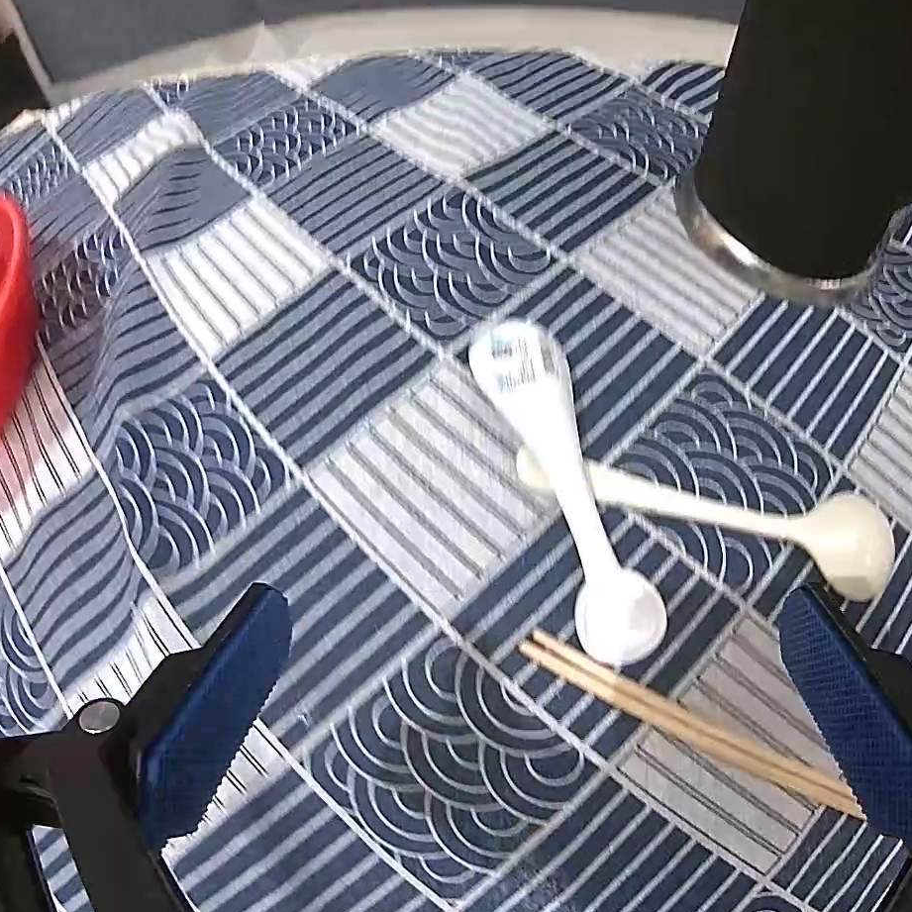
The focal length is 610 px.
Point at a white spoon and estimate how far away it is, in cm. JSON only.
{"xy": [520, 366], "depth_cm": 22.1}
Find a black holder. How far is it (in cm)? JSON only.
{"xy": [850, 80], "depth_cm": 17.1}
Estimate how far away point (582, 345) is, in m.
0.250
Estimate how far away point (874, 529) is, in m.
0.207
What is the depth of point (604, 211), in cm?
28.6
